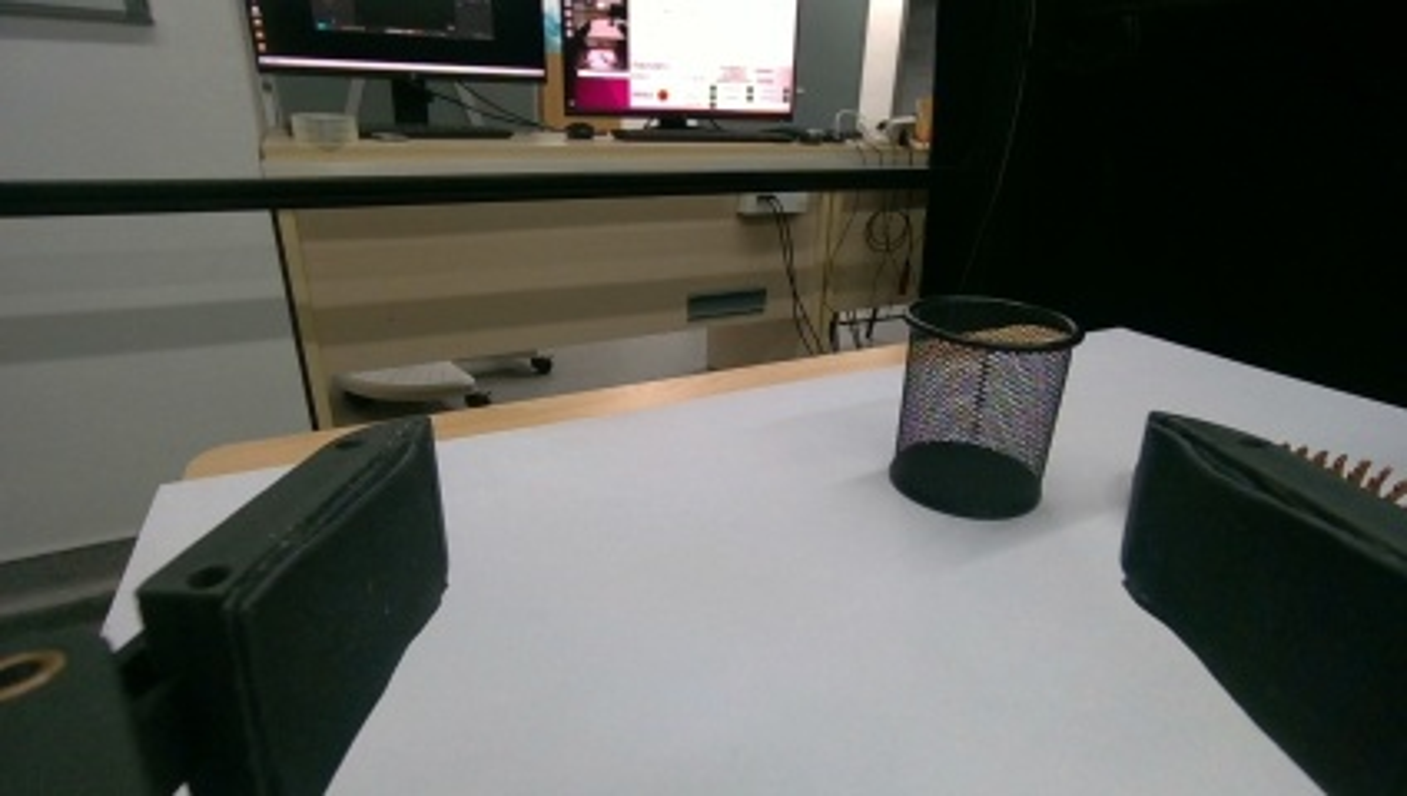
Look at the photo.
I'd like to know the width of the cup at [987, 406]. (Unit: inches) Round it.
3 in
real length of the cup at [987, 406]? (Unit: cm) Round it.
12 cm
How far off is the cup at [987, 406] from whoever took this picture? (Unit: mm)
351 mm
